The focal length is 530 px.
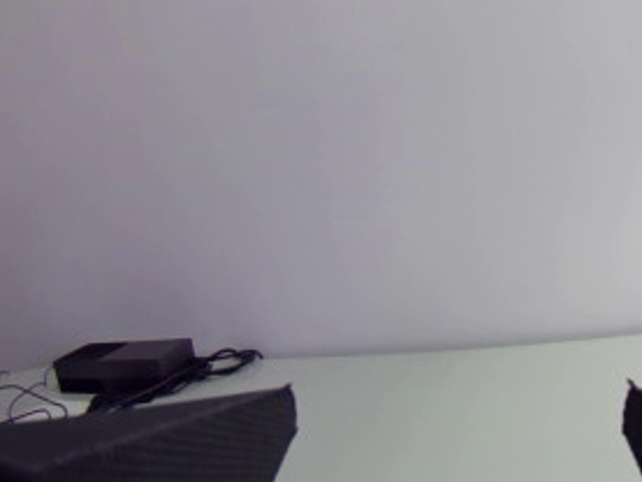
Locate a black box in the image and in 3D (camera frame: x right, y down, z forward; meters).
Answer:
(128, 364), at (-0.305, 0.182, 0.764)

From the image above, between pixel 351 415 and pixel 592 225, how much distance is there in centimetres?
43.4

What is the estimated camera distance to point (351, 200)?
2.600ft

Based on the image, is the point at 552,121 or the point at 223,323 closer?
the point at 552,121

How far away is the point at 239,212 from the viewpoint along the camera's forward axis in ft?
2.79

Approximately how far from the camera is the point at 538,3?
2.183 ft

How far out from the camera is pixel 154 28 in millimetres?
858

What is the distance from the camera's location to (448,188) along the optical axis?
2.445 ft

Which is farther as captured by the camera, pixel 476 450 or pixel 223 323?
pixel 223 323

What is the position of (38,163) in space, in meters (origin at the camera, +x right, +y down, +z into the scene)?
(-0.605, -0.161, 0.986)

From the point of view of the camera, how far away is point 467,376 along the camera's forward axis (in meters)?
0.65

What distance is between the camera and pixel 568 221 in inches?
27.40

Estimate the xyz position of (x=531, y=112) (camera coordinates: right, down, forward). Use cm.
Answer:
(29.3, -18.8, 69.3)

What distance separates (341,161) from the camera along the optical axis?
78.8 cm

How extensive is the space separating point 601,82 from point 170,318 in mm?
811

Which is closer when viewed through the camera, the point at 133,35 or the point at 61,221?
the point at 133,35

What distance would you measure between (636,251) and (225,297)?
65.9 cm

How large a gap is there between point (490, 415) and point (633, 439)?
18.43 inches
